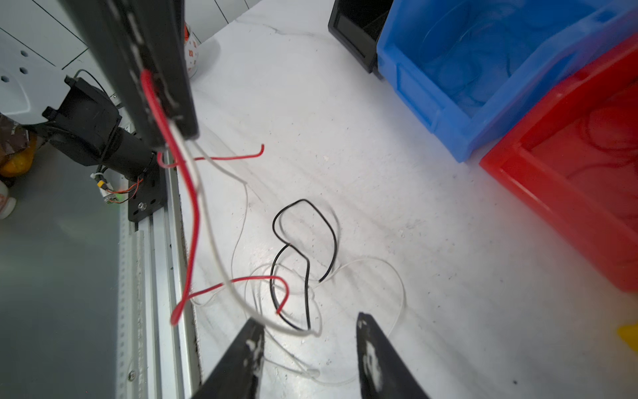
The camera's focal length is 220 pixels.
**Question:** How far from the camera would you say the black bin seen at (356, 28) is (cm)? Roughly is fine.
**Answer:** About 30 cm.

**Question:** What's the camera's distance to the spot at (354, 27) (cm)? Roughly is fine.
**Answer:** About 30 cm.

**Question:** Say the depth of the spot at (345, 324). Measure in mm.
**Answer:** About 214 mm.

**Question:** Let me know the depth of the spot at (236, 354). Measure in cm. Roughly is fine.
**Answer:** About 7 cm.

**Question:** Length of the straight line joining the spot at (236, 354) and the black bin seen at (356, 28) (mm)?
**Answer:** About 354 mm.

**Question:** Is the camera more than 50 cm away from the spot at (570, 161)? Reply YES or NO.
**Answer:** NO.

